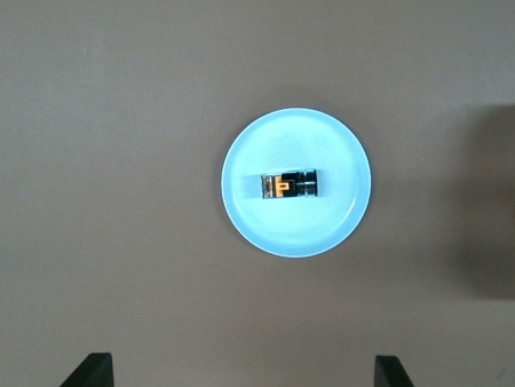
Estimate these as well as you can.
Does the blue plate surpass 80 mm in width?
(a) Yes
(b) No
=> a
